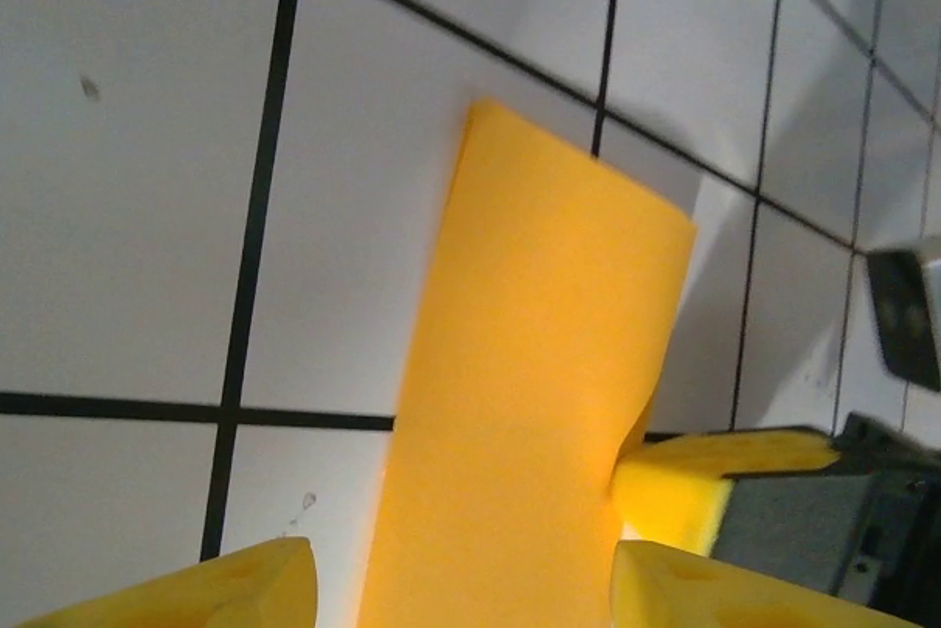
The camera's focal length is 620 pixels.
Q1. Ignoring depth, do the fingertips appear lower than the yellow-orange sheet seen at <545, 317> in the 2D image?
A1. yes

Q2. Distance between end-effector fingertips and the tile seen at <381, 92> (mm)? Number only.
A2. 106

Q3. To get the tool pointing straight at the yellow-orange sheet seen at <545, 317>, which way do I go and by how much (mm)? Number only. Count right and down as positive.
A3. [24, -2]

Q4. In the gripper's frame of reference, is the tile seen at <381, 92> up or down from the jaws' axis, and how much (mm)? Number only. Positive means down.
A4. -62

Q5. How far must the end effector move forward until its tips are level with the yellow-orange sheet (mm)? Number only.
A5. 90

